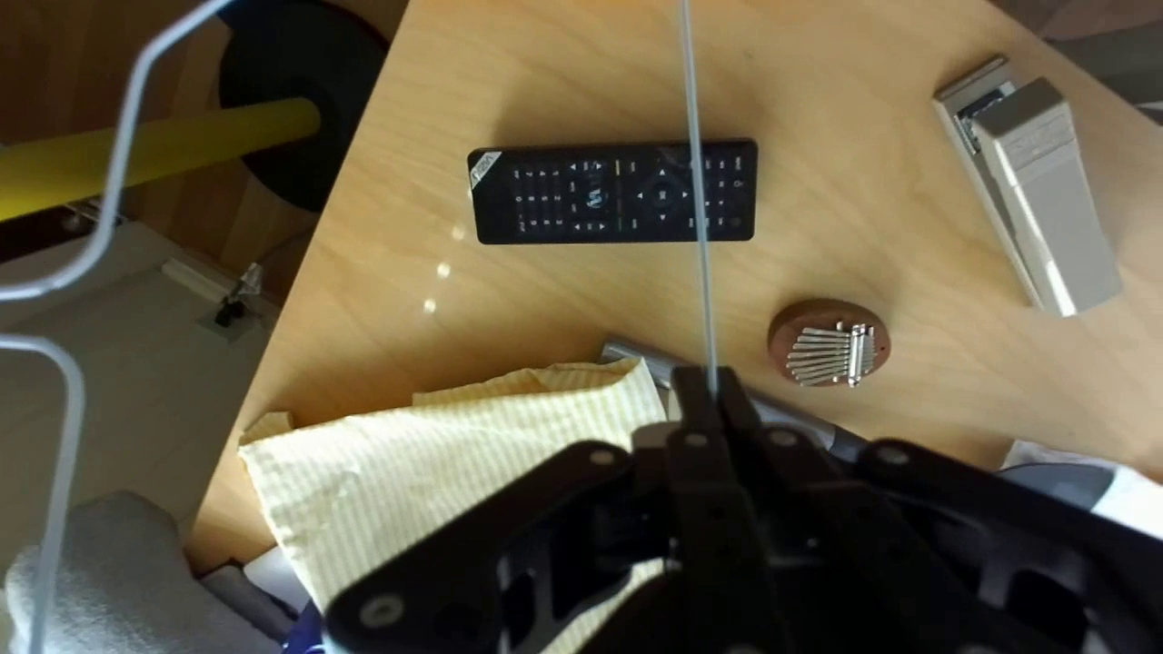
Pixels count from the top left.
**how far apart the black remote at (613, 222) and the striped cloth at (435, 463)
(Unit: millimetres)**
It's about 224mm.

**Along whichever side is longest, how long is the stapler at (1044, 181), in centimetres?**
About 13.7cm.

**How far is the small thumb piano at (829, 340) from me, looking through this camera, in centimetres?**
Maybe 40.0cm.

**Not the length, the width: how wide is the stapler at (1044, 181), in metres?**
Close to 0.056m.

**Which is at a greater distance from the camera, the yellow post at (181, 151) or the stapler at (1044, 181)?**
The yellow post is more distant.

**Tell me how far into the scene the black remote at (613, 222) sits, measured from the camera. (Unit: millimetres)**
That's 384mm.

